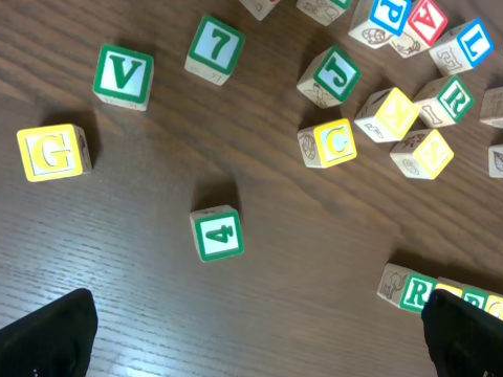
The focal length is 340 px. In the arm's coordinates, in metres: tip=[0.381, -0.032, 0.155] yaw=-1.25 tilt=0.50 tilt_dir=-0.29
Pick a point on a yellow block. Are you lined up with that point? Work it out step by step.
Yellow block: pixel (334, 139)
Spot straight below the gripper: (193, 229)
Gap right in the image ≈ 0.101 m
Gap up in the image ≈ 0.062 m
Image right, in the arm's axes = (cos(yaw), sin(yaw)) = (cos(-1.25), sin(-1.25)) = (0.315, -0.949)
Image up, in the arm's axes = (-sin(yaw), cos(yaw)) = (0.949, 0.315)
Move = gap right × image right + gap up × image up = 0.101 × (0.315, -0.949) + 0.062 × (0.949, 0.315) = (0.091, -0.076) m
New position = tip + move = (0.381, -0.032) + (0.091, -0.076) = (0.472, -0.108) m
Distance to move = √(0.091² + (-0.076)²) = 0.119 m
Lined up (within 0.02 m)? 0.119 ≥ 0.02, so no
